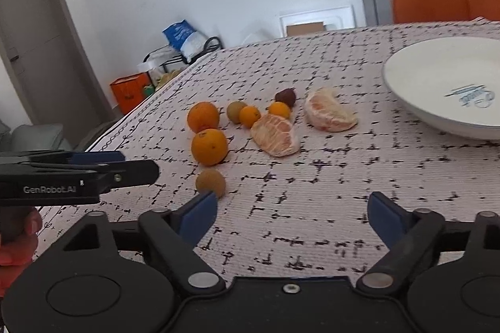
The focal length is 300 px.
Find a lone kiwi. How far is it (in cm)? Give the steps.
Location: (210, 182)
Endpoints: (196, 177), (226, 186)
Size in pixels = sqrt((226 - 196)^2 + (186 - 177)^2) = 31 px
Real size ≈ 2.7 cm
Depth = focal length * real size / size in pixels = 300 * 2.7 / 31 = 26.1 cm
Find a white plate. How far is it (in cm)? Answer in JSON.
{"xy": [422, 76], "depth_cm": 31.8}
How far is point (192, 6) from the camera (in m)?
1.934
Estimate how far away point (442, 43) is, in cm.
33.4
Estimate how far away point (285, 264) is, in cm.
17.9
